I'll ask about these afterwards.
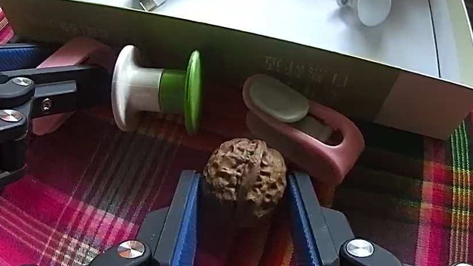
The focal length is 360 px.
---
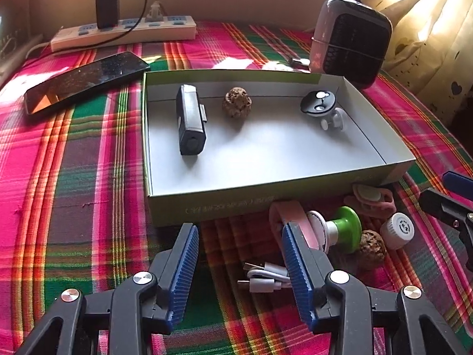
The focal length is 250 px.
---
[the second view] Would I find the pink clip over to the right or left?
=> right
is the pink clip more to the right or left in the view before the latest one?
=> left
